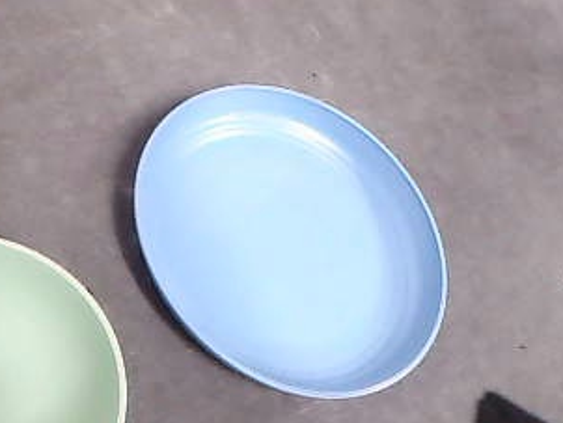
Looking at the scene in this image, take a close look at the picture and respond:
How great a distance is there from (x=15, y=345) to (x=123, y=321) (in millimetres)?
64

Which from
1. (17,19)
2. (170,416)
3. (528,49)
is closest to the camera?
(170,416)

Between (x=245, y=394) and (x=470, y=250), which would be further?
(x=470, y=250)

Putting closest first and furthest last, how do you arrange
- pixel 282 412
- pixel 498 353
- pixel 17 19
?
1. pixel 282 412
2. pixel 17 19
3. pixel 498 353

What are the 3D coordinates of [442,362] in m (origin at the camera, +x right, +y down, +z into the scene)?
(0.097, 0.092, 0.527)

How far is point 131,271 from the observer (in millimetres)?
454

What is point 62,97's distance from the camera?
0.489 metres

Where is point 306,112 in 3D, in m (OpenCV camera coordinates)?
(0.016, -0.064, 0.551)

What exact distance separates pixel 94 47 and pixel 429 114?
0.835ft

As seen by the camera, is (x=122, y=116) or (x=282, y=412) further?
(x=122, y=116)

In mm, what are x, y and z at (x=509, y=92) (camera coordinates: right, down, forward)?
(179, -94, 692)

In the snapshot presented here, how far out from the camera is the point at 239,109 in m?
0.531

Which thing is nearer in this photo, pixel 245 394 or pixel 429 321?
pixel 245 394

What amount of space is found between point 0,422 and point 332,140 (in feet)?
0.921

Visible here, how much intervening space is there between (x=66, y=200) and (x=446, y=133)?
0.987ft

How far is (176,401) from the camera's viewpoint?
43.0cm

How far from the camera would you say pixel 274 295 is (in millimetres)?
483

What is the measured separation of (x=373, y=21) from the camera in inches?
25.92

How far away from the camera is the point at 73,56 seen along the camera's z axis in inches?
19.96

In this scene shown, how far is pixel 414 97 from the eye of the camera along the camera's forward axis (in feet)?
2.087

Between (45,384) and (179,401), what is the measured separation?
0.076m

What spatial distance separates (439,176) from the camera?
1.992 ft

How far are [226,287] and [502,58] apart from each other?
0.358 metres
